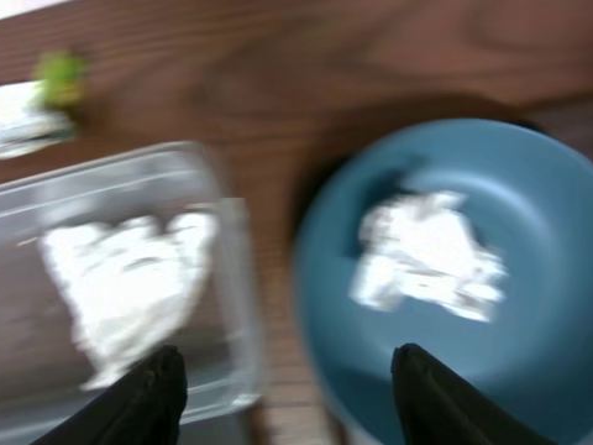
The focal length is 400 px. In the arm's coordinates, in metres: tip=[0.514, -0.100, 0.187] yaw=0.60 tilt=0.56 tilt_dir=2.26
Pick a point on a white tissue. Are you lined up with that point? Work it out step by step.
White tissue: at (425, 263)
Spot straight below the gripper: (297, 304)
Error right in the image ≈ 0.077 m
Error up in the image ≈ 0.024 m
Image right, in the arm's axes = (cos(yaw), sin(yaw)) = (cos(0.60), sin(0.60)) = (0.825, 0.565)
Image up, in the arm's axes = (-sin(yaw), cos(yaw)) = (-0.565, 0.825)
Move = error right × image right + error up × image up = 0.077 × (0.825, 0.565) + 0.024 × (-0.565, 0.825) = (0.050, 0.063) m
Goal = tip + move = (0.514, -0.100) + (0.050, 0.063) = (0.564, -0.037) m
Length of the move = √(0.050² + 0.063²) = 0.080 m
Lined up (within 0.02 m)? 0.080 ≥ 0.02, so no
